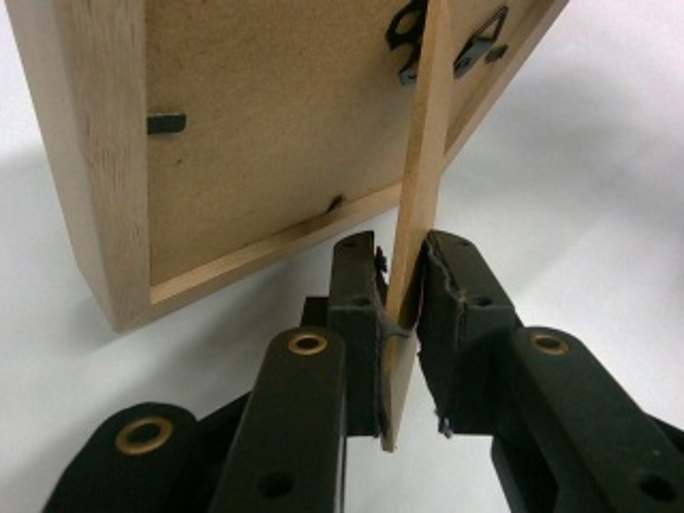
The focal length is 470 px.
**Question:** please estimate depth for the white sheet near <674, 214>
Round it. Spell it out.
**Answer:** twenty-one centimetres

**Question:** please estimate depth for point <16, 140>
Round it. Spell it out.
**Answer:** fifteen centimetres

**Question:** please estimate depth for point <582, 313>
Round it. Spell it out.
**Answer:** seventeen centimetres

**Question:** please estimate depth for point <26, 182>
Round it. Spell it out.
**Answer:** fifteen centimetres

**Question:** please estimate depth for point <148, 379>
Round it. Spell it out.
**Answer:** thirteen centimetres

